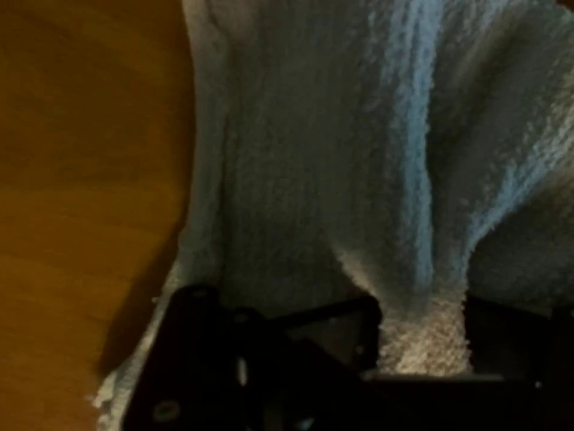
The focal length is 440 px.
more distant: the spot at pixel <315, 90> or the spot at pixel <54, 362>: spot at pixel <54, 362>
more distant: the towel at <327, 149> or the spot at pixel <72, 294>: spot at pixel <72, 294>
lens-to-spot at pixel <124, 165> distance (cm): 14.5
the spot at pixel <146, 76> distance from lens (cm): 13.9
